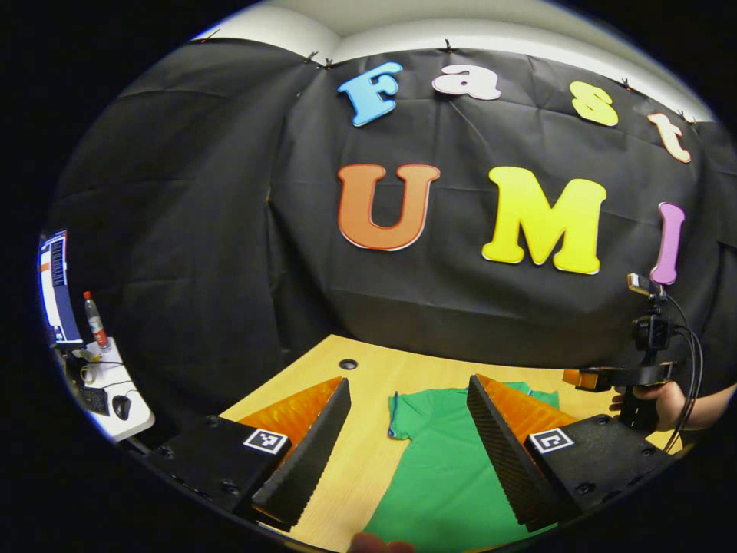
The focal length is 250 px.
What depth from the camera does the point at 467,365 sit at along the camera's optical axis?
591mm

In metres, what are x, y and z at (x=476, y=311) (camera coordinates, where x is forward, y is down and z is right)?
(0.589, 0.105, 0.279)

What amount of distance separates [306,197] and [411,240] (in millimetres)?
371

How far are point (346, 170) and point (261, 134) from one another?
14.26 inches

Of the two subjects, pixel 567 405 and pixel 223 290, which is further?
pixel 223 290

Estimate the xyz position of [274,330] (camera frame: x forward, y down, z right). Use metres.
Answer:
(0.821, 0.215, -0.345)

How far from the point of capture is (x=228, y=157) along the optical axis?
1.912 feet

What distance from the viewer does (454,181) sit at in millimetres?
593

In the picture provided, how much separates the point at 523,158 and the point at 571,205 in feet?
0.650

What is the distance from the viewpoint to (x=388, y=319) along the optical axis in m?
0.697

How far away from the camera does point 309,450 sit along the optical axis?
7.1 centimetres

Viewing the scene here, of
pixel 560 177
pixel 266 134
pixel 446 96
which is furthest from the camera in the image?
pixel 266 134

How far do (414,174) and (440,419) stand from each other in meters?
0.697

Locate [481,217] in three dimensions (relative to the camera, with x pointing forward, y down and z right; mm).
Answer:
(569, -176, 287)

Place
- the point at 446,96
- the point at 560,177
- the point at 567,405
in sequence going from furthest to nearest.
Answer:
the point at 446,96 > the point at 560,177 > the point at 567,405

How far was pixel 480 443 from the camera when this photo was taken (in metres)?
0.304

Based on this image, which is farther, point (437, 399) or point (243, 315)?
point (243, 315)

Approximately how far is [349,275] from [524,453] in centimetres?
69.4

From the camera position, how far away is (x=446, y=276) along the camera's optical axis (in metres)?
0.621

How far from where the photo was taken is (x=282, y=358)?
0.855 metres

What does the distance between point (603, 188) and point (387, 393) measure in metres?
0.833

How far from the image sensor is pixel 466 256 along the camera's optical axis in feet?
1.949
